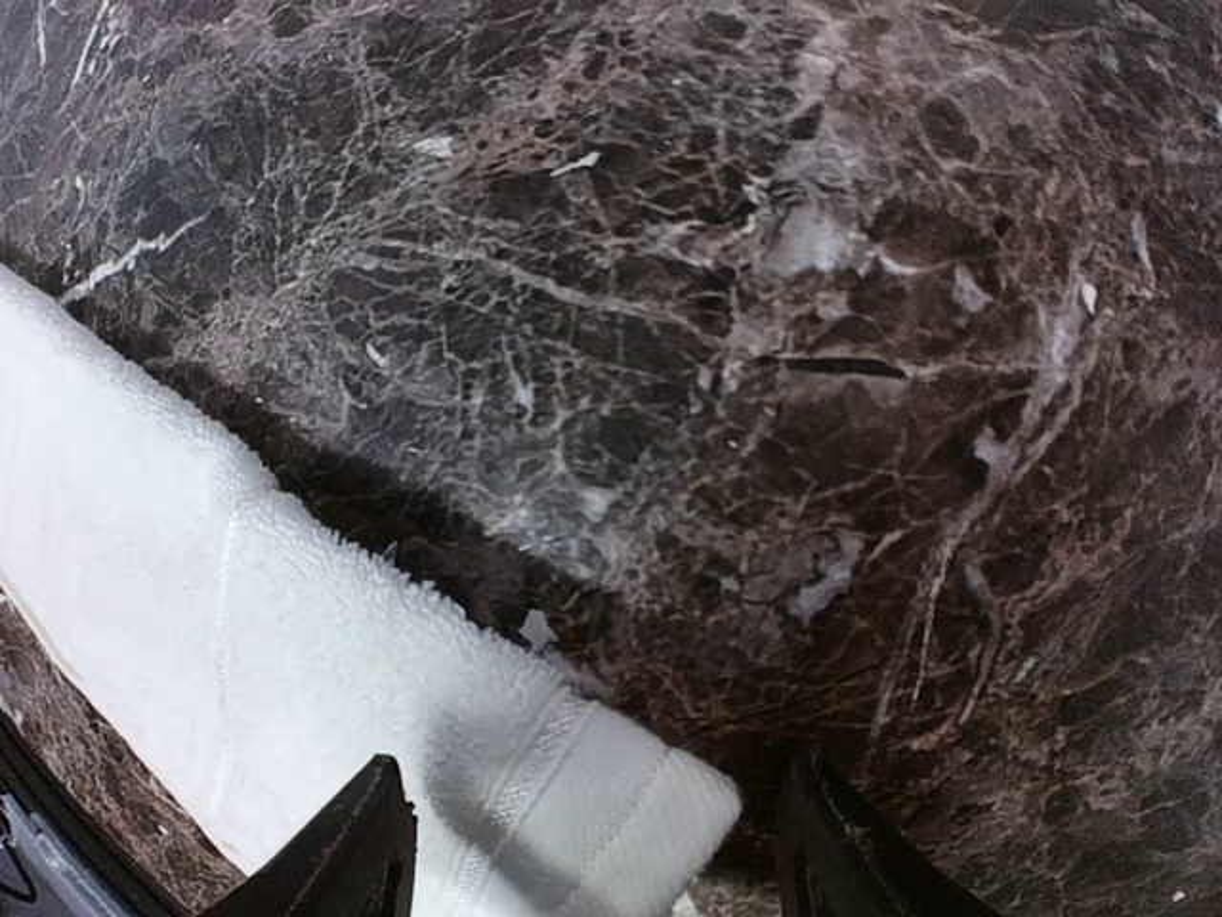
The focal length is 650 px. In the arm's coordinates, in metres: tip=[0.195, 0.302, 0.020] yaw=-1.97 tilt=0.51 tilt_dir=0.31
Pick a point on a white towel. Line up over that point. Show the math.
White towel: at (256, 654)
Spot straight below the gripper: (606, 777)
Offset right in the image ≈ -0.083 m
Offset up in the image ≈ 0.007 m
Image right, in the arm's axes = (cos(yaw), sin(yaw)) = (cos(-1.97), sin(-1.97)) = (-0.389, -0.921)
Image up, in the arm's axes = (-sin(yaw), cos(yaw)) = (0.921, -0.389)
Move = offset right × image right + offset up × image up = -0.083 × (-0.389, -0.921) + 0.007 × (0.921, -0.389) = (0.039, 0.074) m
New position = tip + move = (0.195, 0.302) + (0.039, 0.074) = (0.234, 0.376) m
Distance to move = √(0.039² + 0.074²) = 0.084 m
Already lined up (within 0.02 m)? 0.084 ≥ 0.02, so no
